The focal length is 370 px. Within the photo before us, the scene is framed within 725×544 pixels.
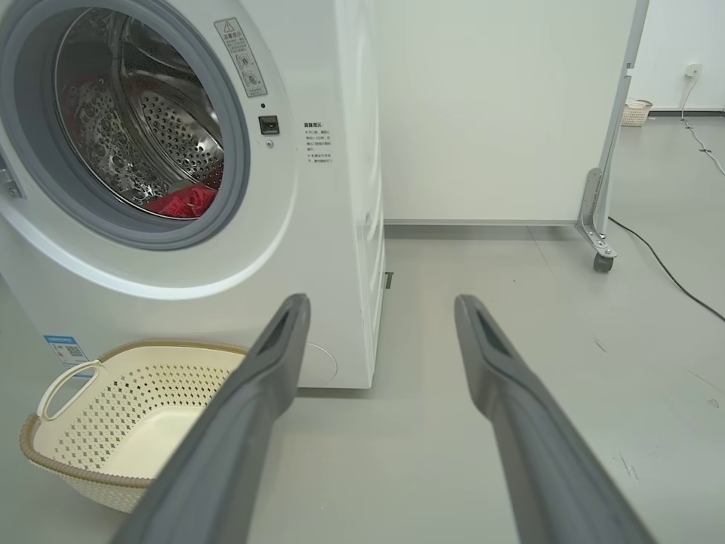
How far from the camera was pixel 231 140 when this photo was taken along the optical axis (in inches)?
17.07

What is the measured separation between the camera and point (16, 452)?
0.561 meters

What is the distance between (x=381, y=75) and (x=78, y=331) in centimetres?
81.7

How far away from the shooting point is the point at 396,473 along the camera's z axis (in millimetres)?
500

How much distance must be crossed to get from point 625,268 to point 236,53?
0.980m

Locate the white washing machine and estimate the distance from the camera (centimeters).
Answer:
(330,250), 48.0 centimeters

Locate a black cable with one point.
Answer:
(713, 310)

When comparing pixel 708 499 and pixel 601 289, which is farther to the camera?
pixel 601 289

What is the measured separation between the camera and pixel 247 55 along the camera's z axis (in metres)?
0.393

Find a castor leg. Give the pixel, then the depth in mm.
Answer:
[599,250], 910 mm

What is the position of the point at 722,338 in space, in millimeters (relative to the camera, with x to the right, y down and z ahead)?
(700, 129, 679)

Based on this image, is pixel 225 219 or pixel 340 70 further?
pixel 225 219

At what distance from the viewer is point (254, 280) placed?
0.512m

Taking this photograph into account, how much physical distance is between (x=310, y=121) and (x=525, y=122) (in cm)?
71.2

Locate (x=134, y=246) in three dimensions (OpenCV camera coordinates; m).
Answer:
(-0.322, -0.035, 0.521)

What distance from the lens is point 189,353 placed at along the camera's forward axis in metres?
0.570

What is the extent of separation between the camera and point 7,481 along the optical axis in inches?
20.31

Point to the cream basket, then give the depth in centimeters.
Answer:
[126, 416], 56.9 centimeters

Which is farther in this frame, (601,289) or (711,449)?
(601,289)

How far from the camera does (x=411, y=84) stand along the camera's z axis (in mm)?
903

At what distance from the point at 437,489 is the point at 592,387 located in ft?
1.101
